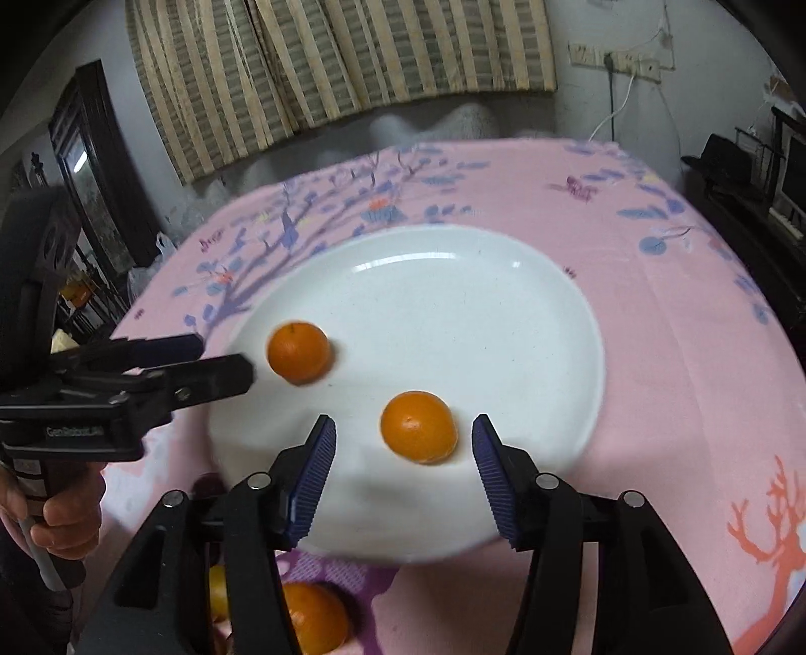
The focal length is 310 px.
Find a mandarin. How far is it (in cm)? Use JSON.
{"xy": [312, 599], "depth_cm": 10.0}
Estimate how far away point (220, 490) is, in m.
0.142
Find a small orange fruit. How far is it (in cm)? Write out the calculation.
Position in the image: (418, 428)
Edges: (383, 410), (456, 442)
Size in pixels = √((456 − 383)² + (442 − 410)²) = 80 px
Physical size ≈ 3.8 cm
Distance from the camera = focal length × physical size / size in pixels = 310 × 3.8 / 80 = 14.7 cm
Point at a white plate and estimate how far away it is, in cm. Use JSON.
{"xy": [468, 317], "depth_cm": 21.7}
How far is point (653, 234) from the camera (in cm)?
22.0
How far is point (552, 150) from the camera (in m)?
0.411
